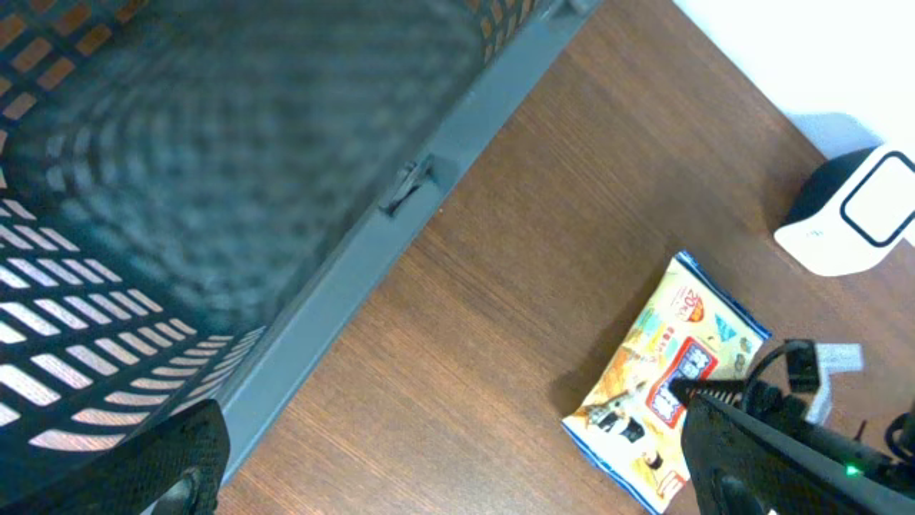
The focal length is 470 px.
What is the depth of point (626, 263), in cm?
48.6
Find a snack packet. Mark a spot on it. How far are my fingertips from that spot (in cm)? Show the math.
Where the fingertips would meet: pixel (453, 422), depth ≈ 9.5 cm
Snack packet: pixel (696, 336), depth ≈ 49.4 cm
Forward = object depth − fingertip depth = 49.4 − 9.5 = 39.9 cm
Right of the fingertips ≈ 25.6 cm
Down from the fingertips ≈ 5.0 cm
Distance = √(forward² + right² + down²) = √(39.9² + 25.6² + 5.0²) = 47.7 cm
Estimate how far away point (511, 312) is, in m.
0.452
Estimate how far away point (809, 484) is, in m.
0.063
